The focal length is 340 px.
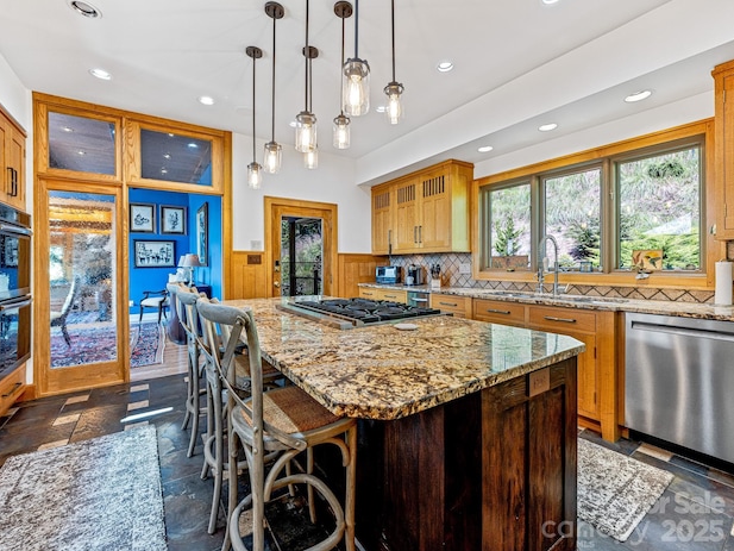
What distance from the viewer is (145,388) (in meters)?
3.37

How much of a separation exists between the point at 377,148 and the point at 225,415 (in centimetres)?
382

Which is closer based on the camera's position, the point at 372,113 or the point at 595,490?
the point at 595,490

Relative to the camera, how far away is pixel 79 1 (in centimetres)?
207

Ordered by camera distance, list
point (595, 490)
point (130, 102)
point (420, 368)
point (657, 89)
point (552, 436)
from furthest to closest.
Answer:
point (130, 102)
point (657, 89)
point (595, 490)
point (552, 436)
point (420, 368)

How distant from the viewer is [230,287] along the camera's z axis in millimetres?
4142

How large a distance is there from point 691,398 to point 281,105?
396cm

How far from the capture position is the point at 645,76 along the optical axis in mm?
2145

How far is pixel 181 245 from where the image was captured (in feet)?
24.4

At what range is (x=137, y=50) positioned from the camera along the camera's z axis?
2516 millimetres

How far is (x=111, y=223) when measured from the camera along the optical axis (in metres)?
3.56

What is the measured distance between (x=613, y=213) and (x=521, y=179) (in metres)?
1.00

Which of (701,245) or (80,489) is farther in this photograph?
(701,245)

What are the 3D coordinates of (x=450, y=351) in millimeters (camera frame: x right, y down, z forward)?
(305, 278, 1244)

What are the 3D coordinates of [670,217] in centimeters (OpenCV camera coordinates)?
(243, -47, 270)

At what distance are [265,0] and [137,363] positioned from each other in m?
4.04

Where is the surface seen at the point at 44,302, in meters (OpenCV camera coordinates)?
(-3.00, 0.25, 3.22)

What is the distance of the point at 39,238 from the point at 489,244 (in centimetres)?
461

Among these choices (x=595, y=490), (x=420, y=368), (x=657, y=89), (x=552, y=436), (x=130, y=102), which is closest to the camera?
(x=420, y=368)

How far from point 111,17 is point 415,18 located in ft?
6.32

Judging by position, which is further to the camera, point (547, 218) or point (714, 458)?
point (547, 218)

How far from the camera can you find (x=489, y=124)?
121 inches

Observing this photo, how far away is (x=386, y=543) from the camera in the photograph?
1261 millimetres
